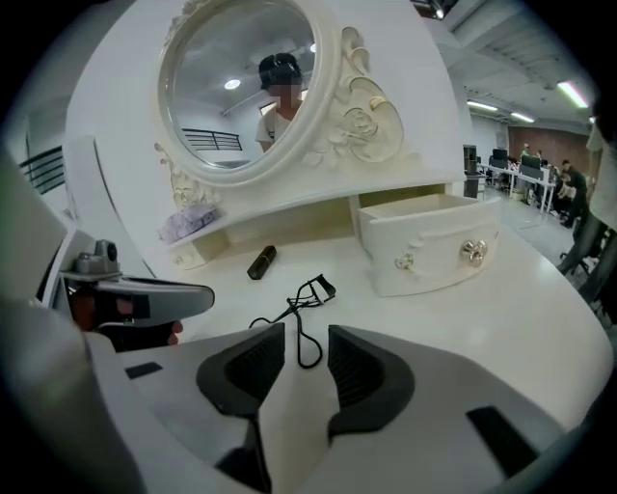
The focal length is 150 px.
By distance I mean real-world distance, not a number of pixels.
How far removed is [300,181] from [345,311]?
0.27 m

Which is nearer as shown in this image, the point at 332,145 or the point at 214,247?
the point at 332,145

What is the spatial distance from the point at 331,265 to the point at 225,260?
10.54 inches

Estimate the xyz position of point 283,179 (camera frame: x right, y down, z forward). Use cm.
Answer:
(-5.5, -16.3, 30.2)

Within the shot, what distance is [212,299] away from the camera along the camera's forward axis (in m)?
0.13

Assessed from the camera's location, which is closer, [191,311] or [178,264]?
[191,311]

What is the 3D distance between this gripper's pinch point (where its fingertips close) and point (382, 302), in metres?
0.08

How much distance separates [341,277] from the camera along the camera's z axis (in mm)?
173

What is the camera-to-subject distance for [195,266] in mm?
348

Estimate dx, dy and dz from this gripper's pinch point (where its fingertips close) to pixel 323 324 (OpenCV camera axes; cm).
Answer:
(2.1, 1.4, 2.1)

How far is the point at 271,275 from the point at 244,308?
0.06 metres

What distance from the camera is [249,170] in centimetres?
28.7

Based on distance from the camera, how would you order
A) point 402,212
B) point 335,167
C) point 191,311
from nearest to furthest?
point 191,311 < point 402,212 < point 335,167

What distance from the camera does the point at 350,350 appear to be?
7.2 cm

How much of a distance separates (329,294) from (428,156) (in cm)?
34.0

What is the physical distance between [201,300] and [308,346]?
4.13 inches

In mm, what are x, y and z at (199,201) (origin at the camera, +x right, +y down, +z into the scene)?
(-322, -153, 358)

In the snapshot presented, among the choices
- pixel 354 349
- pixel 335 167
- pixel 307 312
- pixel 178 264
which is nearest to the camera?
pixel 354 349

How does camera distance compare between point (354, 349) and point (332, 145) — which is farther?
point (332, 145)

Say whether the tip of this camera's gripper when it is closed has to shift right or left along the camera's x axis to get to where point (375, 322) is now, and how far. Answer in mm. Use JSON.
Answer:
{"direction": "right", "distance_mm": 65}

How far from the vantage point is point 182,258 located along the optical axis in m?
0.34

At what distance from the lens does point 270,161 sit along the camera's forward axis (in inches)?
10.67

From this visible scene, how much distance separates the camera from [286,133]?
237mm

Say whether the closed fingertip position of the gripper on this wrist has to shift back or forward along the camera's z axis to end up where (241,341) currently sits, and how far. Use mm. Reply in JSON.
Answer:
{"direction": "back", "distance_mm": 39}

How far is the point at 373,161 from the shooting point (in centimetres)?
24.3

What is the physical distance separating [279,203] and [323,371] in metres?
0.22

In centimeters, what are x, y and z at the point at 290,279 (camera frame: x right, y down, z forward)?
(-2.4, 3.6, 19.8)
